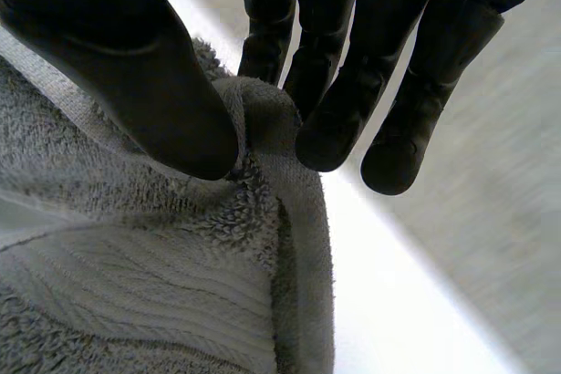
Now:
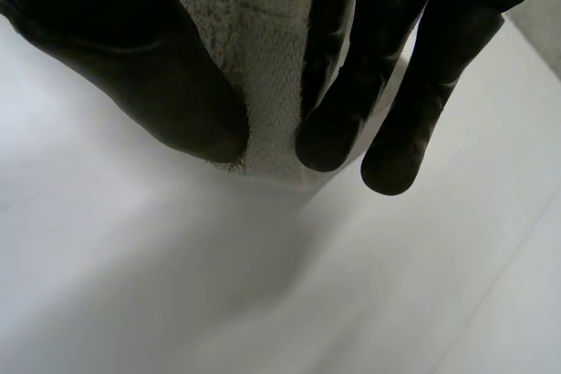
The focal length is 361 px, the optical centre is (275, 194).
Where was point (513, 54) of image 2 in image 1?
[429, 260]
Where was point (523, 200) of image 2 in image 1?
out of view
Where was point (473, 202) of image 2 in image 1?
out of view
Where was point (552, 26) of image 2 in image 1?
[460, 230]
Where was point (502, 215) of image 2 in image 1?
out of view
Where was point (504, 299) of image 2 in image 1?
out of view
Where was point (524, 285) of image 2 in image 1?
out of view
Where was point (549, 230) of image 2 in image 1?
out of view
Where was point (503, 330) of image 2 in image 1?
out of view
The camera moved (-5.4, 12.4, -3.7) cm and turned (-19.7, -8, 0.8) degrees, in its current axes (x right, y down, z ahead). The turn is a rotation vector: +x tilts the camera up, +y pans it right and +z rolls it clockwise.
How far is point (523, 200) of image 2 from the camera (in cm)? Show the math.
In image 1: out of view, so can't triangulate
Depth ≈ 37.4 cm
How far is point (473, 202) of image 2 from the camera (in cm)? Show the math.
In image 1: out of view, so can't triangulate
Depth ≈ 33.9 cm
